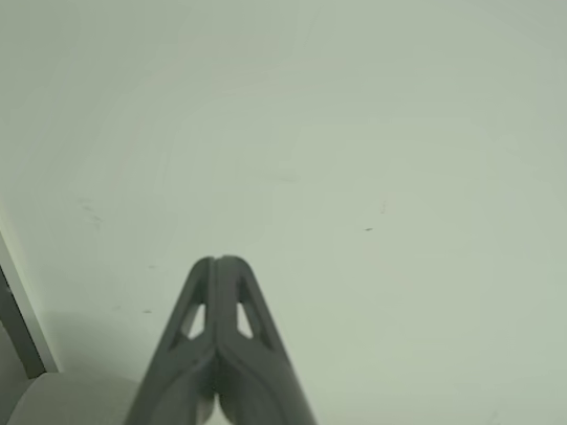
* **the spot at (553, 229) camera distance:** 72.5 cm
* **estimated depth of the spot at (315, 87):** 62.5 cm
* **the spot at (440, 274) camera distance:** 75.7 cm
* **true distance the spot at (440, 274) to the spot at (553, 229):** 15.4 cm
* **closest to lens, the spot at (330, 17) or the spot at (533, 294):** the spot at (330, 17)
